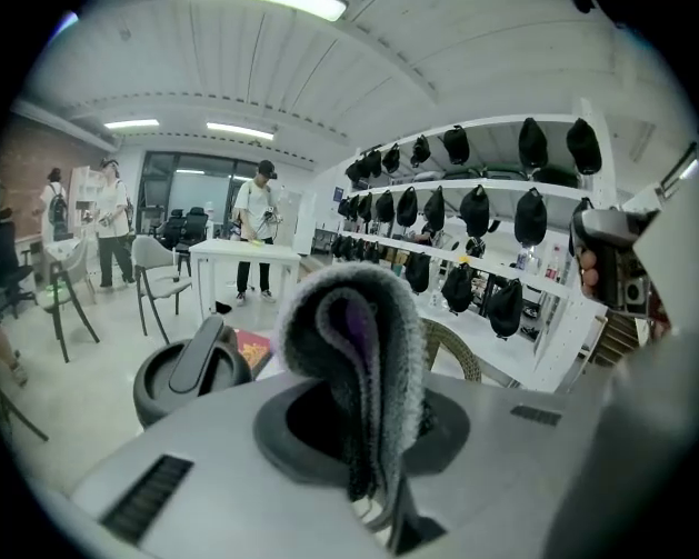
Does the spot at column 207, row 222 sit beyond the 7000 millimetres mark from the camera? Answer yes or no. no
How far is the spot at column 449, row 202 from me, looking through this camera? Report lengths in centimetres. approx. 114.1 centimetres
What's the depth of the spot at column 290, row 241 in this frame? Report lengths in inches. approx. 170.8 inches
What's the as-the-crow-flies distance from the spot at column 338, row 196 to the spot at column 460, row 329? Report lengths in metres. approx. 5.110 metres
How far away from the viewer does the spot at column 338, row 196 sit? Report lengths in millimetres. approx. 4921 millimetres
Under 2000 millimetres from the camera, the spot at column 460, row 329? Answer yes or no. yes
